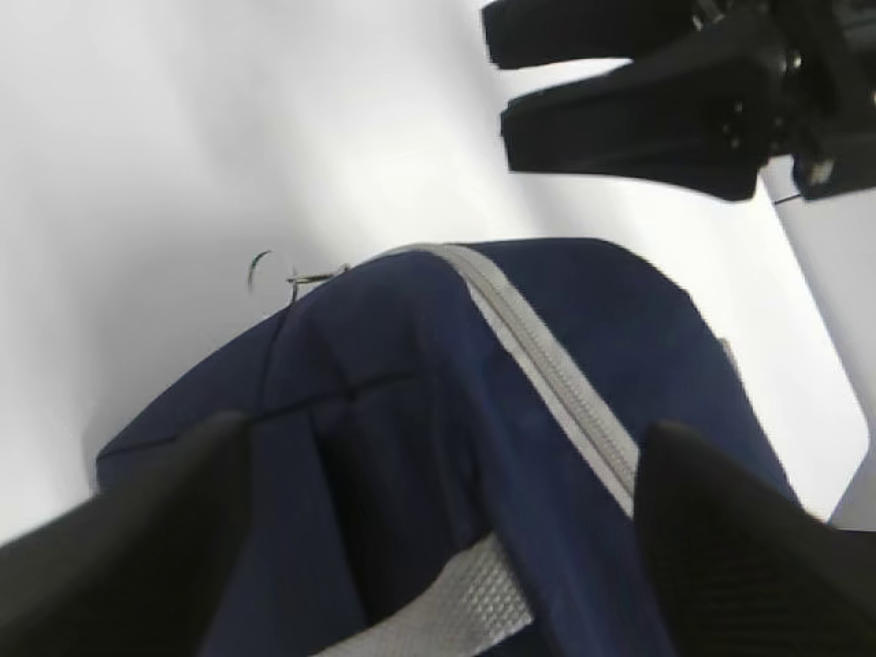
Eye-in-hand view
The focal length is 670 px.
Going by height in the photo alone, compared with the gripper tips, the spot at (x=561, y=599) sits lower.
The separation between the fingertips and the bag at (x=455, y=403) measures 4.1 centimeters.
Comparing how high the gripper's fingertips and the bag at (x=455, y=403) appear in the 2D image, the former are lower.
